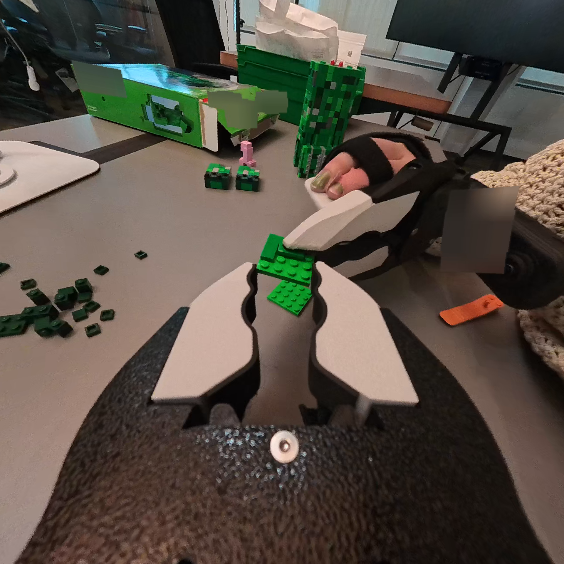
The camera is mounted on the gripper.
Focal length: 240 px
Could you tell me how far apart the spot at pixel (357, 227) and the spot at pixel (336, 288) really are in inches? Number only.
2.3
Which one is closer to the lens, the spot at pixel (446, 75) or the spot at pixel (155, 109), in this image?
spot at pixel (155, 109)
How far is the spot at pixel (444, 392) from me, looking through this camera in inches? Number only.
2.5
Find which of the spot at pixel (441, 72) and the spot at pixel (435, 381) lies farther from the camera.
spot at pixel (441, 72)
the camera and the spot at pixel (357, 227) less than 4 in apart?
No.
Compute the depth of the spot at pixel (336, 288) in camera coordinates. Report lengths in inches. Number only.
4.1
